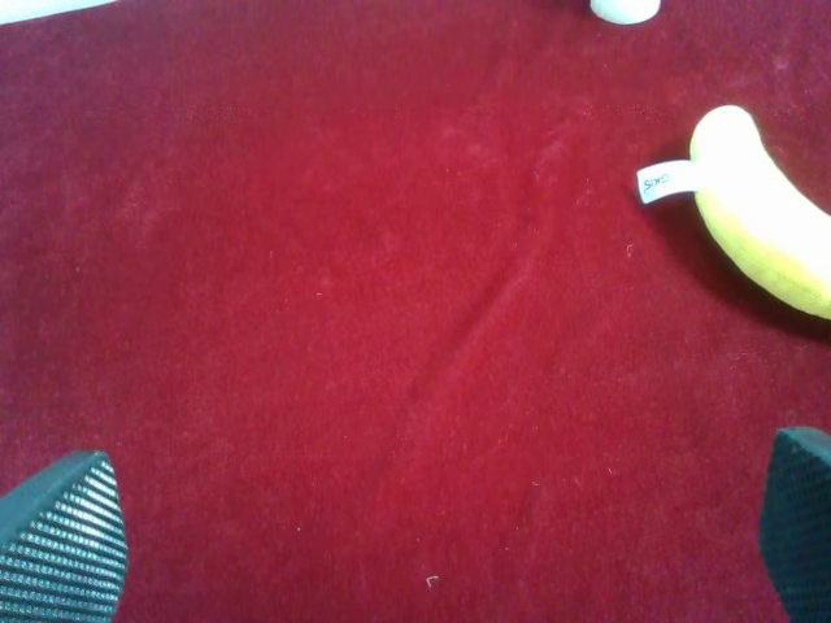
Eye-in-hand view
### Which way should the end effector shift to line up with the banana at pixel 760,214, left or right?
right

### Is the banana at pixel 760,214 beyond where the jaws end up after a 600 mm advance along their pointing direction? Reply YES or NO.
NO

